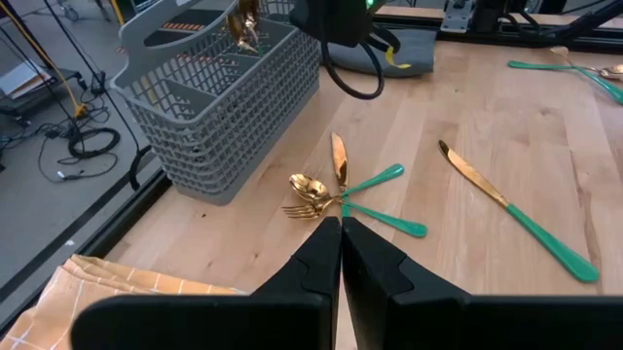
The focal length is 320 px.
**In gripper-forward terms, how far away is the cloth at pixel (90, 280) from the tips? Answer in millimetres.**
about 144 mm

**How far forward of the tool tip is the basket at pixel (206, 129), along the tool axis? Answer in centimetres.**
about 23.8 cm

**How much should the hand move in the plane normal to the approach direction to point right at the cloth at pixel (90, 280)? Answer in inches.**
8.7 in to the left, 5.3 in down

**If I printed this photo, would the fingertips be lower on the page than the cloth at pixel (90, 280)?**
no

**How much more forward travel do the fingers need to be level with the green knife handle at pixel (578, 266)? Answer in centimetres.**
about 16.0 cm

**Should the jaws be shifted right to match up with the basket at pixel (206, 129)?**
no

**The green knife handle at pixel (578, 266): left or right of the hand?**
right

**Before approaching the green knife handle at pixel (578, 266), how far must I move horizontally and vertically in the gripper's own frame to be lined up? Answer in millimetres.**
246 mm to the right, 129 mm down

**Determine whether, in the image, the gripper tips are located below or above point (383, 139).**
below

